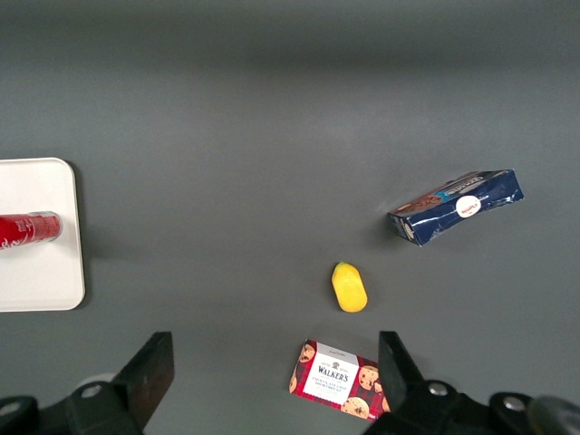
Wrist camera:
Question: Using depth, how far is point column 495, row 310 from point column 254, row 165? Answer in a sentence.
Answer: The estimated distance from point column 254, row 165 to point column 495, row 310 is 47.0 cm.

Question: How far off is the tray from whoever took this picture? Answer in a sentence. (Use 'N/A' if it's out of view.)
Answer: Measured from the camera, the tray is 59.8 cm away.

